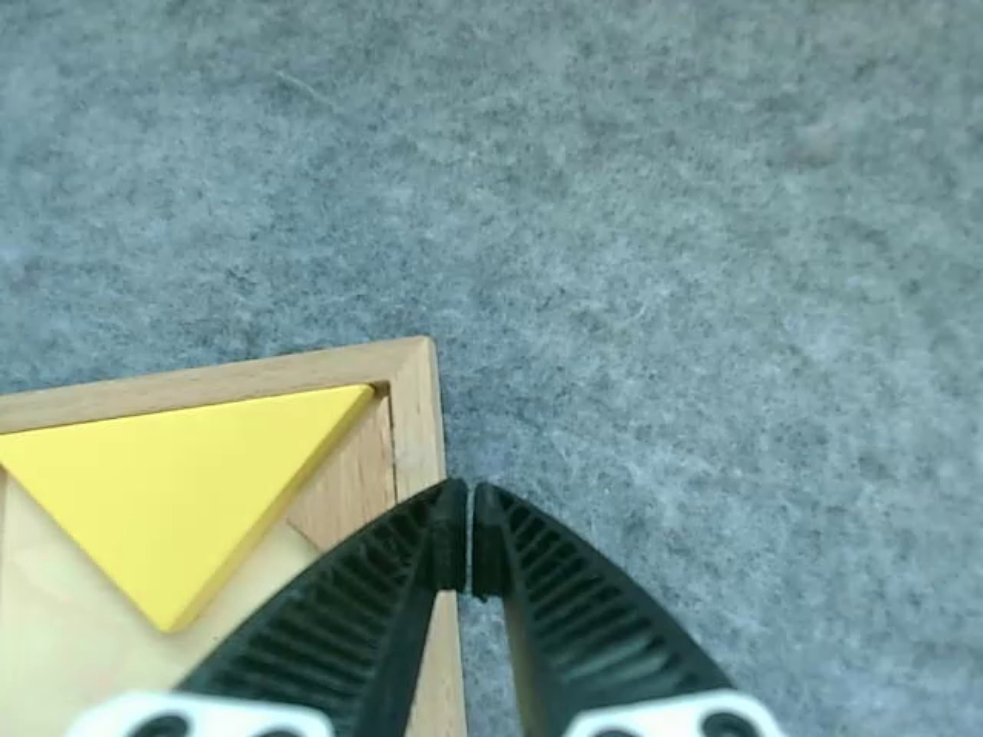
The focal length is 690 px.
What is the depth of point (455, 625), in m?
0.147
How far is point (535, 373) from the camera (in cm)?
15.8
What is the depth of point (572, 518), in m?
0.150
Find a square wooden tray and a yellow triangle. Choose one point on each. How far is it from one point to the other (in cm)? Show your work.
Square wooden tray: at (77, 645), depth ≈ 15.8 cm
Yellow triangle: at (165, 495), depth ≈ 15.4 cm
Offset in the image plane ≈ 4.2 cm
Depth offset = 15.8 - 15.4 = 0.4 cm
Straight-line distance = sqrt(offset in the image plane^2 + depth offset^2) = sqrt(4.2^2 + 0.4^2) = 4.2 cm
